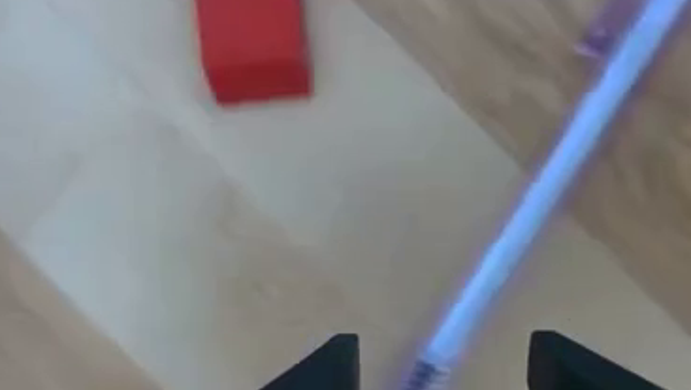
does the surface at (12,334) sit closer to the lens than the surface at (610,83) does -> no
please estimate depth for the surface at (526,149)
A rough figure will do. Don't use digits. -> twelve centimetres
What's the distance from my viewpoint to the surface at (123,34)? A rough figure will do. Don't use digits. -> thirteen centimetres
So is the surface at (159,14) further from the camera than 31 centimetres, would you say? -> no
